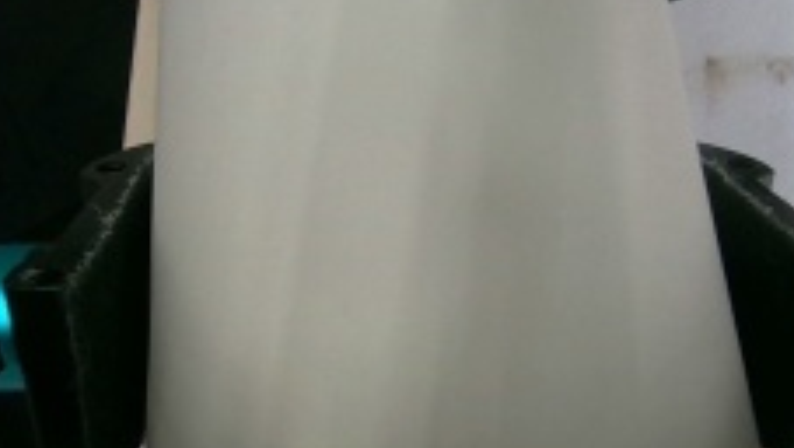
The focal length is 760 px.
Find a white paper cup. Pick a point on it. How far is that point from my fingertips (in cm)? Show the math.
Where the fingertips would meet: pixel (416, 278), depth ≈ 11.2 cm
White paper cup: pixel (438, 166), depth ≈ 7.2 cm
Forward = object depth - fingertip depth = 7.2 - 11.2 = -4.0 cm
Right of the fingertips ≈ -0.1 cm
Down from the fingertips ≈ -1.3 cm
Distance = sqrt(forward^2 + right^2 + down^2) = sqrt((-4.0)^2 + (-0.1)^2 + (-1.3)^2) = 4.2 cm
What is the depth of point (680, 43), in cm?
19.7
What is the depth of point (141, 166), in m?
0.098
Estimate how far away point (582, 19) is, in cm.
7.9
